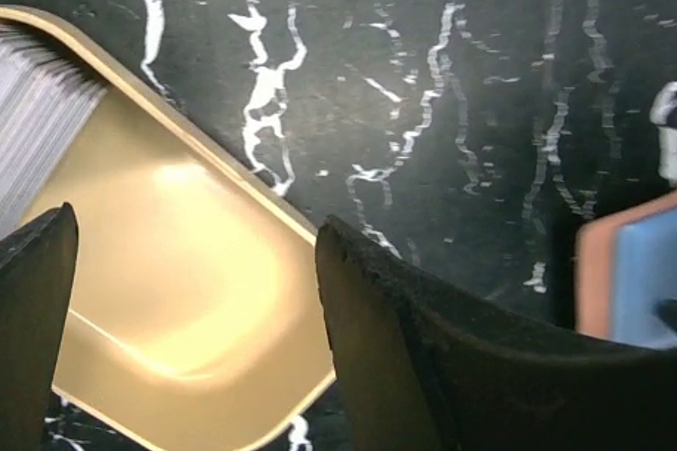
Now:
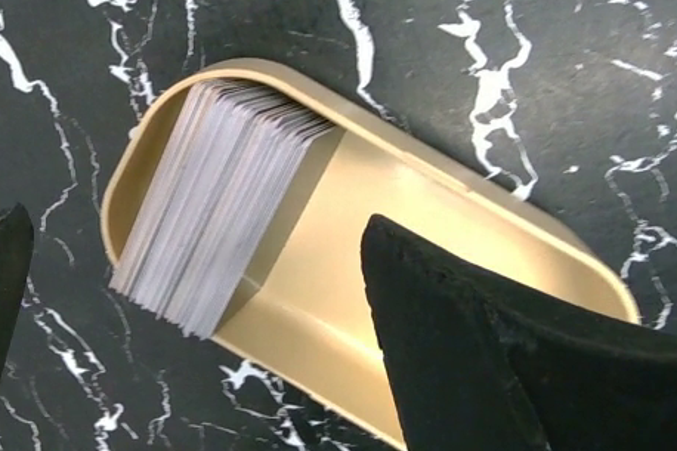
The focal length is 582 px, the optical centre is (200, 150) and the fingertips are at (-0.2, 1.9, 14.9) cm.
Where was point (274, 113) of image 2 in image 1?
[55, 67]
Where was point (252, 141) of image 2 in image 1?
[27, 96]
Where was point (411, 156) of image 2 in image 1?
[192, 138]
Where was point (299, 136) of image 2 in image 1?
[82, 98]
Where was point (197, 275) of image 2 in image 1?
out of view
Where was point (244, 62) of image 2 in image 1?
[25, 9]
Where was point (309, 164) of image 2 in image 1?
[84, 135]
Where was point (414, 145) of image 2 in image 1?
[193, 129]
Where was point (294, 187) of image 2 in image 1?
[66, 156]
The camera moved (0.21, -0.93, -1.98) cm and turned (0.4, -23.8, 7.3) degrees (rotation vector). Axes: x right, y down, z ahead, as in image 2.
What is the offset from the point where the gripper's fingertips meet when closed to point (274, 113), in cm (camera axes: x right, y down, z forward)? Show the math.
Same point in image 1: (55, 67)
Lens distortion: small
With the camera's turn undone = (55, 67) rotated by (-0.4, 23.8, -7.3) degrees = (291, 76)
Parallax in y = 76 - 113 = -37 px
Pixels from centre = 76 - 150 = -74 px
Depth = (focal length * move down - pixels from centre * move ahead) / parallax = (582 * (-0.93) - (-74) * (-1.98)) / (-37) = (-541.26 - 146.52) / (-37) = -687.78 / (-37) = 18.6 cm
Right of the camera = (x - centre x) * depth / focal length = (274 - 200) * 18.6 / 582 = 2.4 cm
Down from the camera = (y - centre y) * depth / focal length = (113 - 150) * 18.6 / 582 = -1.2 cm
Offset = (right, down, depth) - fingertips = (2.4, -1.2, 18.6) - (-0.2, 1.9, 14.9) = (2.6, -3.1, 3.7) cm
Is that point where the fingertips would close? no
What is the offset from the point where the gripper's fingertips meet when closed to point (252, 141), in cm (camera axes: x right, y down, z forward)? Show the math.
Same point in image 1: (27, 96)
Lens distortion: small
With the camera's turn undone = (27, 96) rotated by (-0.4, 23.8, -7.3) degrees = (268, 108)
Parallax in y = 108 - 141 = -33 px
Pixels from centre = 108 - 150 = -42 px
Depth = (focal length * move down - pixels from centre * move ahead) / parallax = (582 * (-0.93) - (-42) * (-1.98)) / (-33) = (-541.26 - 83.16) / (-33) = -624.42 / (-33) = 18.9 cm
Right of the camera = (x - centre x) * depth / focal length = (252 - 200) * 18.9 / 582 = 1.7 cm
Down from the camera = (y - centre y) * depth / focal length = (141 - 150) * 18.9 / 582 = -0.3 cm
Offset = (right, down, depth) - fingertips = (1.7, -0.3, 18.9) - (-0.2, 1.9, 14.9) = (1.9, -2.2, 4.0) cm
Is that point where the fingertips would close? no
